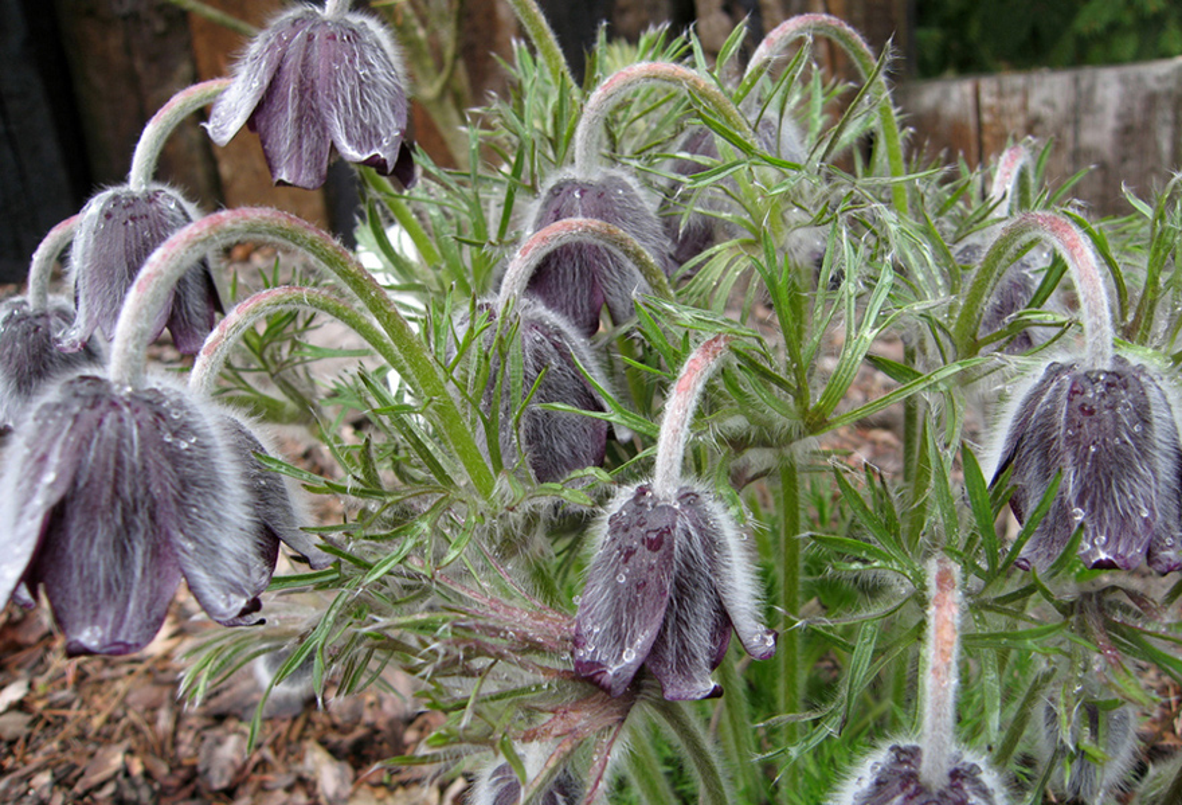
[request] How far back from the lens is the drooping flower bell at 669,573?
a. 41 cm
b. 86 cm
c. 20 cm
[reply] c. 20 cm
[request] i need the depth for the dark purple petal at 626,591
a. 20 cm
b. 27 cm
c. 14 cm
d. 38 cm
[reply] a. 20 cm
[request] How far is the curved flower stem at 331,261 from me, looking through this camera?
a. 21 cm
b. 46 cm
[reply] a. 21 cm
[request] For this image, determine the depth of the spot at 379,602.
a. 23 cm
b. 37 cm
c. 61 cm
[reply] a. 23 cm
[request] Tell me the depth offset from the spot at 82,515 to the spot at 137,196.
a. 3 cm
b. 1 cm
c. 6 cm
[reply] c. 6 cm
[request] depth from camera for the spot at 558,366
a. 39 cm
b. 23 cm
c. 66 cm
d. 110 cm
[reply] b. 23 cm
[request] Can you estimate how far the drooping flower bell at 669,573 is from the curved flower stem at 331,261?
a. 7 cm
b. 15 cm
[reply] a. 7 cm
